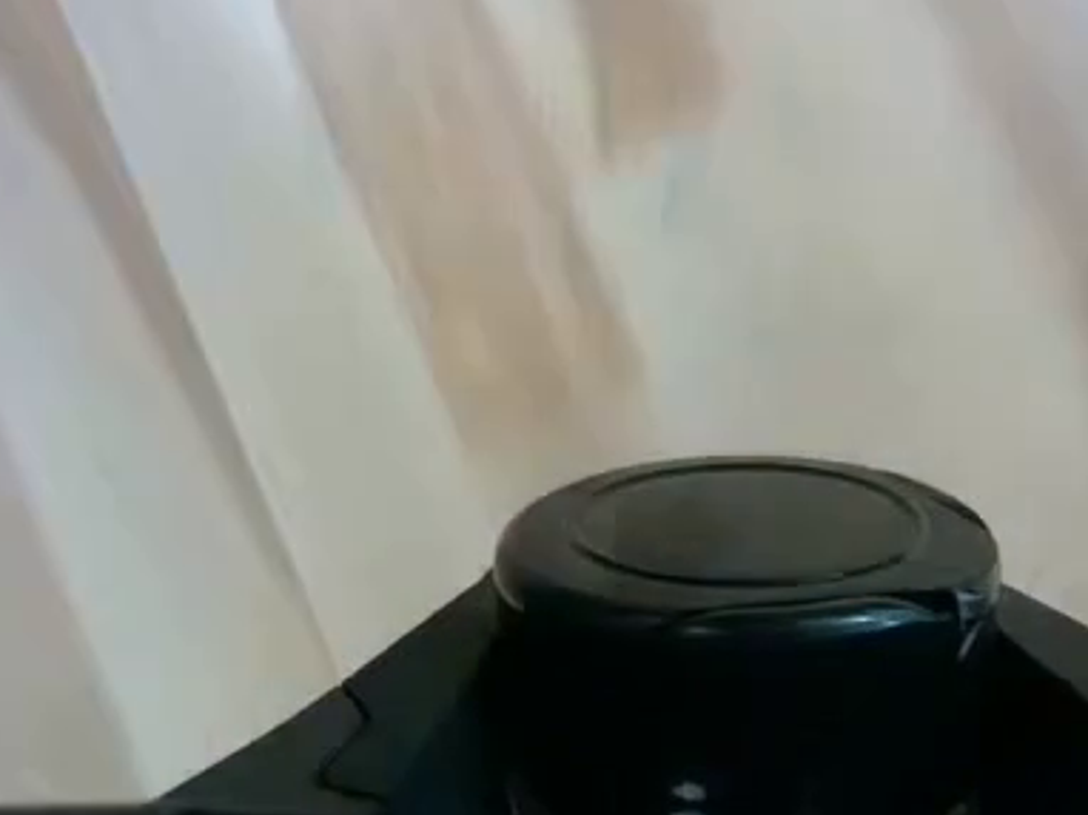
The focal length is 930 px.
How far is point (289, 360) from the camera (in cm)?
19.2
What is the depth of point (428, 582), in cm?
19.1
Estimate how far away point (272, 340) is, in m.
0.192
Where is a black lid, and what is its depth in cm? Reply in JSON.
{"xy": [747, 594], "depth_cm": 7.9}
